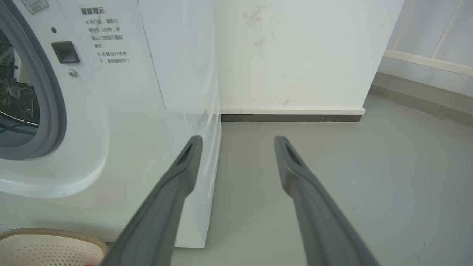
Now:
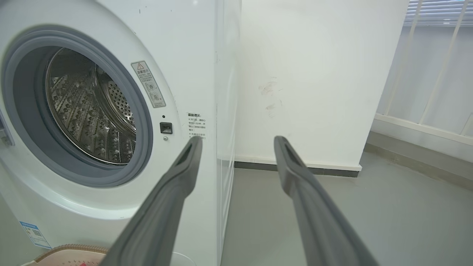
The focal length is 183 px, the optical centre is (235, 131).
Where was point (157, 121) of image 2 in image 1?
[47, 41]
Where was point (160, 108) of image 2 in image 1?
[43, 14]
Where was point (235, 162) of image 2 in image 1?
[222, 115]
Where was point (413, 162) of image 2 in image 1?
[420, 102]
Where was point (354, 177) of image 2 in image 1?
[356, 122]
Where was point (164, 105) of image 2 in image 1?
[46, 5]
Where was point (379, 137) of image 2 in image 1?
[383, 77]
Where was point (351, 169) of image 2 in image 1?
[354, 112]
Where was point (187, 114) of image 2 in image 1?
[81, 11]
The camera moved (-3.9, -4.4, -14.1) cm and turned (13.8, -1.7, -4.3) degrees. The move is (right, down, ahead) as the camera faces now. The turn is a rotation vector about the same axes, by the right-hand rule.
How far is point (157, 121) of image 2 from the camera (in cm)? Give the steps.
Match in image 1: (47, 41)
Lens distortion: too large to triangulate
Depth ~ 34.8 cm
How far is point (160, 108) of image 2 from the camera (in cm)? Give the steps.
Match in image 1: (43, 14)
Lens distortion: too large to triangulate
Depth ~ 33.7 cm
